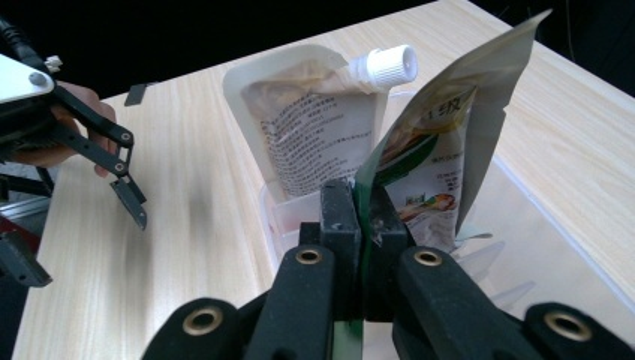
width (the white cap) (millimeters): 15
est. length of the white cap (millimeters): 24
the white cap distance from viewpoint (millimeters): 145
